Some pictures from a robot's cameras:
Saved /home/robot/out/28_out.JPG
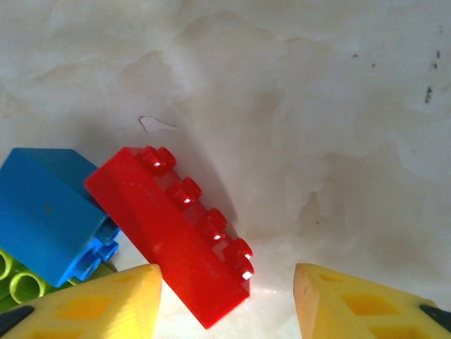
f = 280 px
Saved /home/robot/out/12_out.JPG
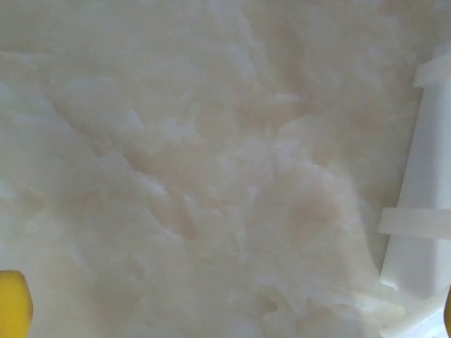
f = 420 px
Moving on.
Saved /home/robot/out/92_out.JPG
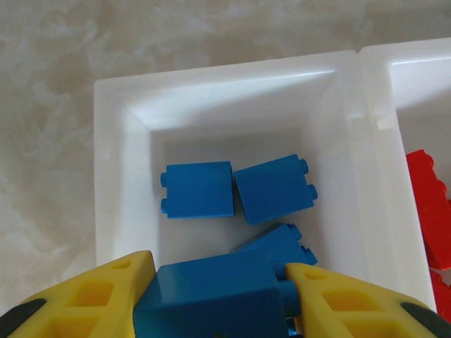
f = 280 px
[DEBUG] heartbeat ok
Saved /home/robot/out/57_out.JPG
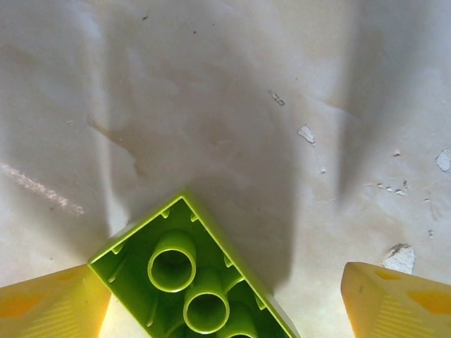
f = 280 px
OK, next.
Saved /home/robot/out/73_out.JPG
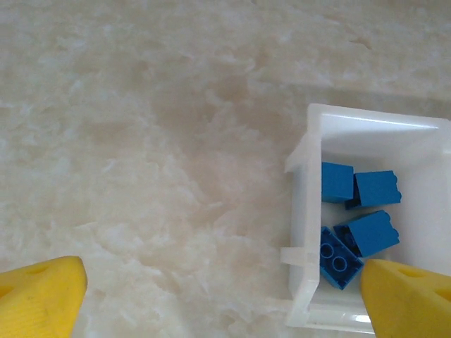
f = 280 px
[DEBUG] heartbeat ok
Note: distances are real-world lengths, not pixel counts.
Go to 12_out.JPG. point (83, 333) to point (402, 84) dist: 0.217 m
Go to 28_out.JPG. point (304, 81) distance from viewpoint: 0.114 m
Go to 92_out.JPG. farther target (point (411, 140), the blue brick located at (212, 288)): Point (411, 140)
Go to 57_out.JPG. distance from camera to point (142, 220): 0.077 m
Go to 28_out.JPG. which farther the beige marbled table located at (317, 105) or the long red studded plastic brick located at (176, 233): The beige marbled table
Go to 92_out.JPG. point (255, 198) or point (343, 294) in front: Point (343, 294)
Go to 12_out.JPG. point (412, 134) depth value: 0.246 m
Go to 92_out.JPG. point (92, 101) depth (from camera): 0.214 m
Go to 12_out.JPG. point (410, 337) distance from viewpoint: 0.192 m
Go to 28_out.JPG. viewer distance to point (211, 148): 0.118 m
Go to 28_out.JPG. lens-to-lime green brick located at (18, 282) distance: 0.107 m
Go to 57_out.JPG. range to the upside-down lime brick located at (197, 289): 0.078 m
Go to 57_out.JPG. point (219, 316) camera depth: 0.080 m
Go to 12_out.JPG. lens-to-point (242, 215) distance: 0.212 m
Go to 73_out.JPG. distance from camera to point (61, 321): 0.082 m
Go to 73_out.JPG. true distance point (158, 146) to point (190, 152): 0.035 m
